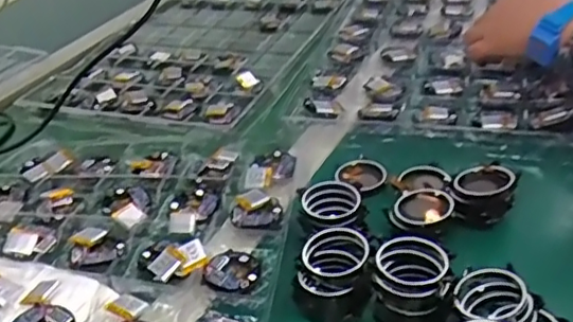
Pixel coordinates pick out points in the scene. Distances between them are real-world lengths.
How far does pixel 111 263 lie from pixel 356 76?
36.6 centimetres

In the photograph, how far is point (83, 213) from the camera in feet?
1.721

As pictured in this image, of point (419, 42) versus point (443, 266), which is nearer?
point (443, 266)

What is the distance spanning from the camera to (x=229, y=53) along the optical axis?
0.835 m

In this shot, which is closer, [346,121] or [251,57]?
[346,121]

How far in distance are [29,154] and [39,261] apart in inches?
8.11

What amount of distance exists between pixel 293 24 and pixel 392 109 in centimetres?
29.7

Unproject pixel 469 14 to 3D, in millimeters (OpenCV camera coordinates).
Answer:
(236, -189, 805)

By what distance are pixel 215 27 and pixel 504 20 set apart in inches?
15.83

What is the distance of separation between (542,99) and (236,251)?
1.166 ft

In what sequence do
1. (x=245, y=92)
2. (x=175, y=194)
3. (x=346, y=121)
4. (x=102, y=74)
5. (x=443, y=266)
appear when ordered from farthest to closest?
(x=102, y=74) → (x=245, y=92) → (x=346, y=121) → (x=175, y=194) → (x=443, y=266)

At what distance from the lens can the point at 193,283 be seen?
0.454m

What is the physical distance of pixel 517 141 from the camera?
1.866 feet

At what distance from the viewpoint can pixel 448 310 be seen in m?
0.405

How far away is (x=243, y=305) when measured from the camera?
1.431 feet

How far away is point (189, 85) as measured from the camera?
757 millimetres

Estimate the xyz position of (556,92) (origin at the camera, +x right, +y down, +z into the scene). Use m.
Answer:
(0.270, -0.068, 0.625)

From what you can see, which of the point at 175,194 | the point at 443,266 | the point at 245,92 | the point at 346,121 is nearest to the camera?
the point at 443,266

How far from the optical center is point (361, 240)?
1.426ft

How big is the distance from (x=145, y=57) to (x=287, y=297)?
506 millimetres

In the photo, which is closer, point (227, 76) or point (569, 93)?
point (569, 93)

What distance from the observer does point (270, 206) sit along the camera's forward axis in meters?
0.526

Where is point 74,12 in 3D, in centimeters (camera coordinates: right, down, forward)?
(-39.4, -27.7, 116.3)
